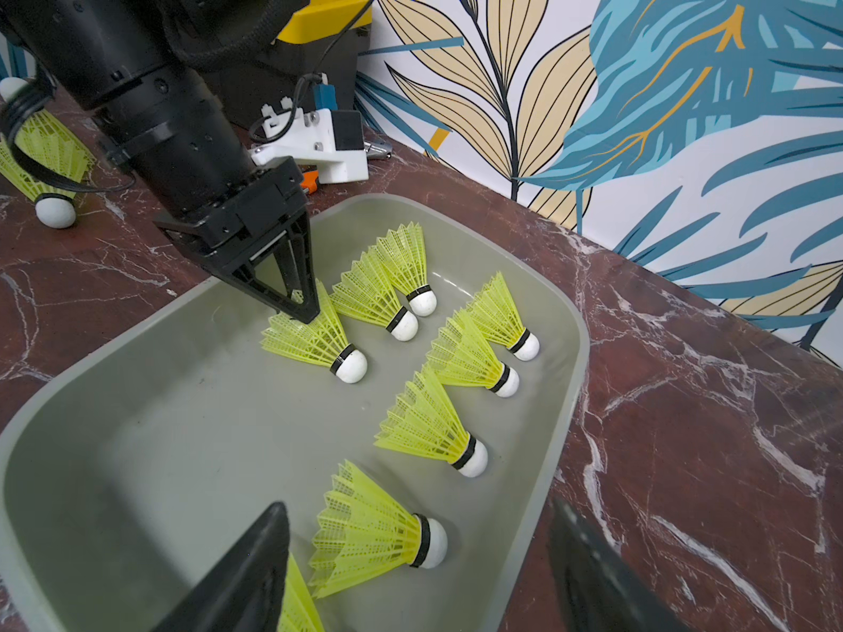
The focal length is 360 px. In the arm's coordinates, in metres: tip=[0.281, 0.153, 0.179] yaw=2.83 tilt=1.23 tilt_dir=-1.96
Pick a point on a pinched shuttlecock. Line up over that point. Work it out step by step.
Pinched shuttlecock: pixel (370, 537)
Going straight down, the gripper lands at: (359, 605)
Offset right in the image ≈ -0.001 m
Offset up in the image ≈ 0.023 m
Image right, in the arm's axes = (cos(yaw), sin(yaw)) = (cos(2.83), sin(2.83)) = (-0.952, 0.307)
Image up, in the arm's axes = (-sin(yaw), cos(yaw)) = (-0.307, -0.952)
Move = offset right × image right + offset up × image up = -0.001 × (-0.952, 0.307) + 0.023 × (-0.307, -0.952) = (-0.006, -0.022) m
Goal = tip + move = (0.281, 0.153) + (-0.006, -0.022) = (0.275, 0.131) m
Length of the move = √((-0.006)² + (-0.022)²) = 0.023 m
Lined up before moving (within 0.02 m)? 0.023 ≥ 0.02, so no
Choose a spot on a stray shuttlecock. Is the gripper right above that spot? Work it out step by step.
Stray shuttlecock: pixel (491, 309)
Going straight down, the gripper lands at: (359, 605)
Offset right in the image ≈ 0.090 m
Offset up in the image ≈ 0.196 m
Image right, in the arm's axes = (cos(yaw), sin(yaw)) = (cos(2.83), sin(2.83)) = (-0.952, 0.307)
Image up, in the arm's axes = (-sin(yaw), cos(yaw)) = (-0.307, -0.952)
Move = offset right × image right + offset up × image up = 0.090 × (-0.952, 0.307) + 0.196 × (-0.307, -0.952) = (-0.146, -0.159) m
Goal = tip + move = (0.281, 0.153) + (-0.146, -0.159) = (0.135, -0.006) m
Length of the move = √((-0.146)² + (-0.159)²) = 0.216 m
Lined up (within 0.02 m)? 0.216 ≥ 0.02, so no
